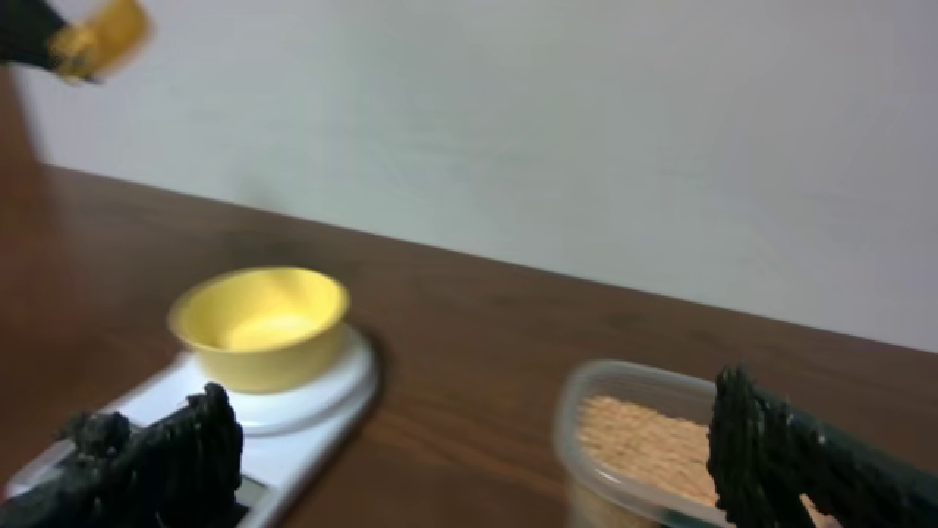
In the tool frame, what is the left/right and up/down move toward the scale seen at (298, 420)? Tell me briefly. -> The gripper should go 11.4 centimeters left and 16.1 centimeters down.
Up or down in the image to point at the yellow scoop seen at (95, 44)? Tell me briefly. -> Up.
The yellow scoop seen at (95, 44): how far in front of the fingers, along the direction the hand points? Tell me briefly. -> Roughly 27.3 centimeters.
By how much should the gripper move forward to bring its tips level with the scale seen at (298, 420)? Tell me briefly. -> About 17.6 centimeters, forward only.
